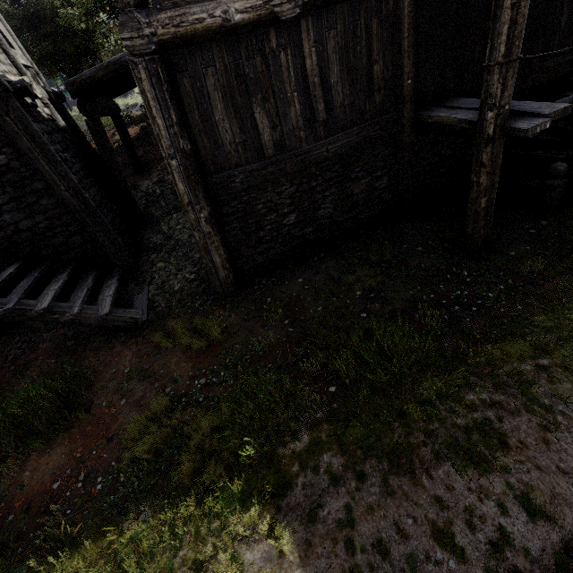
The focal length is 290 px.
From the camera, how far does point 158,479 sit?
405 cm

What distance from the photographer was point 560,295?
14.5ft

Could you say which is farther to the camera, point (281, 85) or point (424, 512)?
point (281, 85)

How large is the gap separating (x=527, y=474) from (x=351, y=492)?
1.82 m

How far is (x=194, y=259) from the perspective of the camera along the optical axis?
323 inches

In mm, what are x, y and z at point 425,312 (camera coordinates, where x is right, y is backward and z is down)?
(2447, -5035, 464)

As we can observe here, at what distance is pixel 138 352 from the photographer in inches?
247

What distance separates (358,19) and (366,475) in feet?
24.4

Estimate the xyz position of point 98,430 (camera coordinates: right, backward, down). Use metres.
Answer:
(-3.27, -4.98, 2.50)

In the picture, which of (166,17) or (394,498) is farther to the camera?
(166,17)

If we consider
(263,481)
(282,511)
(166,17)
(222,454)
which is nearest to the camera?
(282,511)

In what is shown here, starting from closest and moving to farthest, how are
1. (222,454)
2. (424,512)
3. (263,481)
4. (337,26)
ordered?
(424,512), (263,481), (222,454), (337,26)

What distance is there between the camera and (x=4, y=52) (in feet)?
23.5

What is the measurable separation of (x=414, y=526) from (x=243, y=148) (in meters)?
6.29

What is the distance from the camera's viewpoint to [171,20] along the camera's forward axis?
4.50 meters

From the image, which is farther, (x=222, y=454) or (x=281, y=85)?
(x=281, y=85)

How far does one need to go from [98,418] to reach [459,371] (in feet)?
19.8

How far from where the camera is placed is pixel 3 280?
6.13m

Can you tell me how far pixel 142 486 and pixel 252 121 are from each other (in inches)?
249

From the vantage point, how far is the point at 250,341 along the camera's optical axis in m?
5.68

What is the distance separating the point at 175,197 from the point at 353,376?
9.99 metres

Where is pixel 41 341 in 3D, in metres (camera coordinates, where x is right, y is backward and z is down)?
(-6.21, -7.27, 1.40)

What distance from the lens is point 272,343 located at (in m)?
5.51
